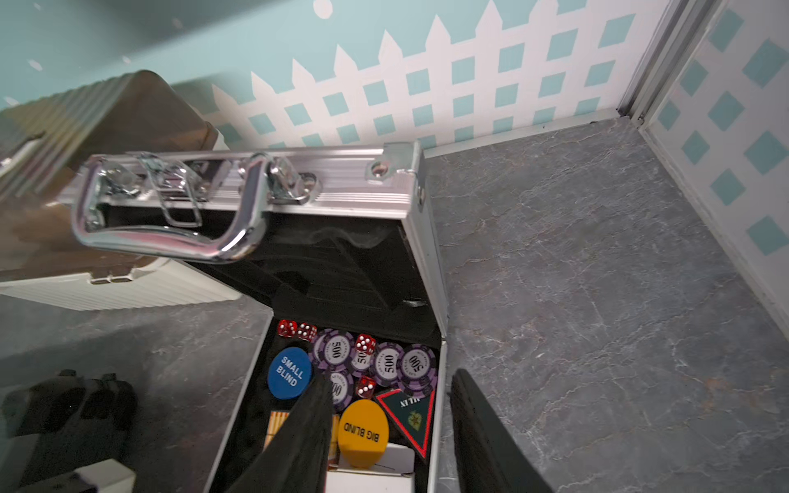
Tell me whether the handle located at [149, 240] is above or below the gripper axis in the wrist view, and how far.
1.4 inches up.
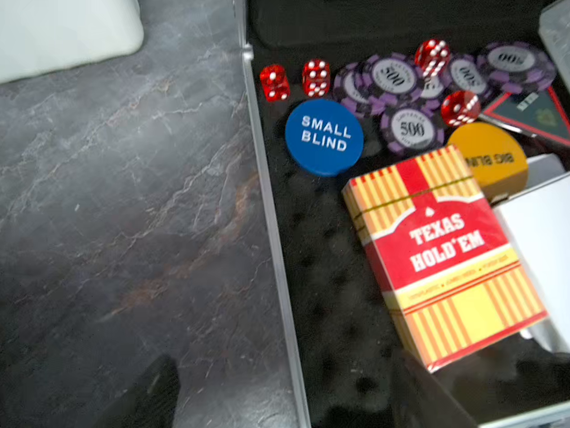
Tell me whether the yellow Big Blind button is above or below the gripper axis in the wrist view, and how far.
1.1 inches up.
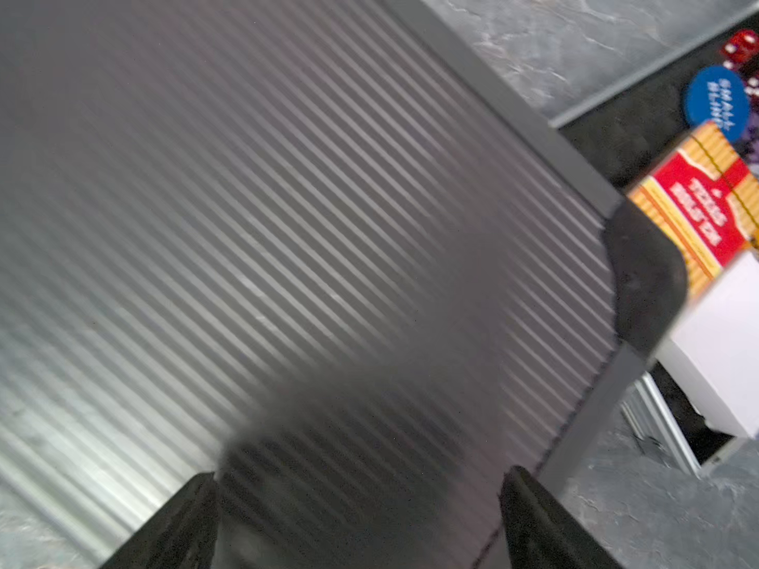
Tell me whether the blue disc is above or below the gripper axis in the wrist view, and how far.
3.8 inches up.
